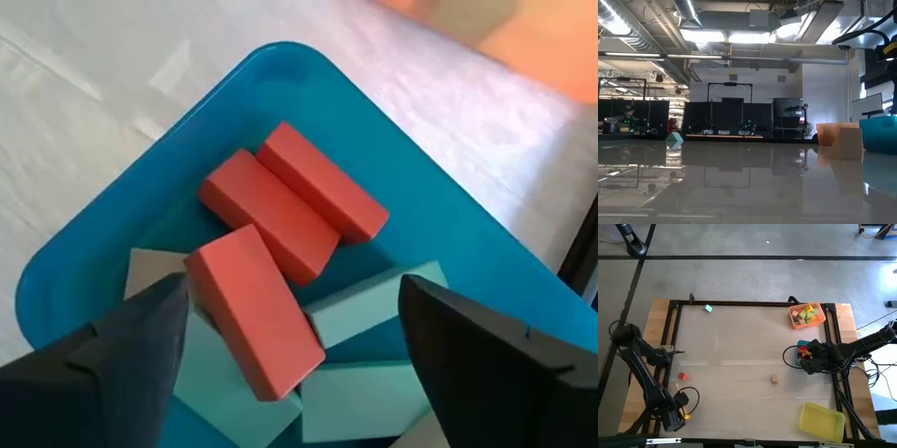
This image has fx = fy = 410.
- How far in the gripper's pointing direction does the blue tray at x=61, y=299 lie beyond the fingertips (centimeters)? Just the number.
= 2.3
- Test item: indicate whether the blue tray at x=61, y=299 is located left or right of the gripper.
= left
